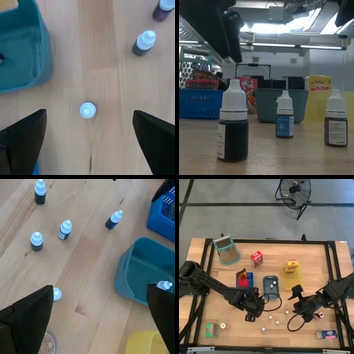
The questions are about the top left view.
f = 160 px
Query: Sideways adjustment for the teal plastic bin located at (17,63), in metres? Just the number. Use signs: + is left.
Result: +0.093
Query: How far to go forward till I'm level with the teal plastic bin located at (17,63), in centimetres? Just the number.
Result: 12.9
